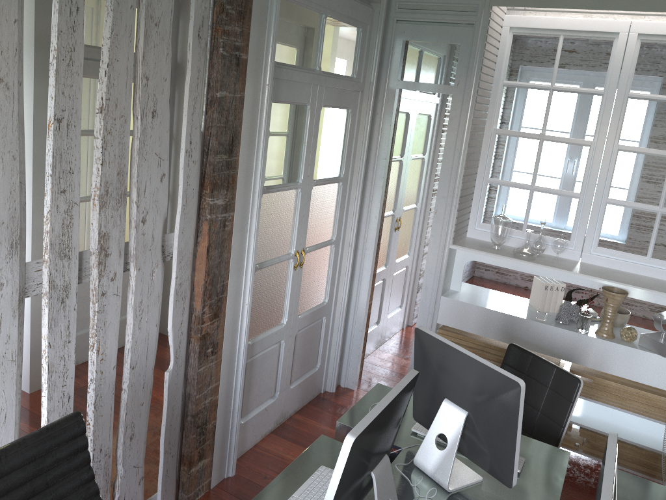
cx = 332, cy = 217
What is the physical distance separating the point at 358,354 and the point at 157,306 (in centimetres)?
202

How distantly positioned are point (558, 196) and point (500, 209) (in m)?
0.37

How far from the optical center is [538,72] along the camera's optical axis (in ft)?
11.9

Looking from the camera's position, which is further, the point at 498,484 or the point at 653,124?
the point at 653,124

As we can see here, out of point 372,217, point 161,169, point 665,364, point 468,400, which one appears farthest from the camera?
point 372,217

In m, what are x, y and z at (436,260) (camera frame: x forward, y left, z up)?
(3.72, -0.67, -0.27)

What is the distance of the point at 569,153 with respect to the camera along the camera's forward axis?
11.8 ft

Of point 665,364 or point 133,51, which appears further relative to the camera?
point 665,364

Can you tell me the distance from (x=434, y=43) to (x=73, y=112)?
94.6 inches

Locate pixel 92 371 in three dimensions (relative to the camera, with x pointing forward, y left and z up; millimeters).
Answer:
(2160, 901, -576)

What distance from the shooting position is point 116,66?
197 cm

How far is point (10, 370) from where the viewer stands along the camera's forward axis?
6.06 feet

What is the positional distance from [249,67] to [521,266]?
216 cm

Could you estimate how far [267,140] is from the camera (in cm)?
288

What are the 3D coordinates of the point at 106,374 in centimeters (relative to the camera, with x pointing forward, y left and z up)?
(222, 87, -60)

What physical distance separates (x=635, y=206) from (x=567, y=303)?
0.71m

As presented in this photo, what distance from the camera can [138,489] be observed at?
8.28ft

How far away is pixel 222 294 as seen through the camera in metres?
2.70

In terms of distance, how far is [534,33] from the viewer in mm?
3610

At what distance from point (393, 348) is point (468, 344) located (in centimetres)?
132

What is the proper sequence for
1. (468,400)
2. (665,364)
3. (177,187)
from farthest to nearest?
(177,187), (665,364), (468,400)

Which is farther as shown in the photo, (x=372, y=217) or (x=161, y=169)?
(x=372, y=217)

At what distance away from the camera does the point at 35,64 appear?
3.21 metres
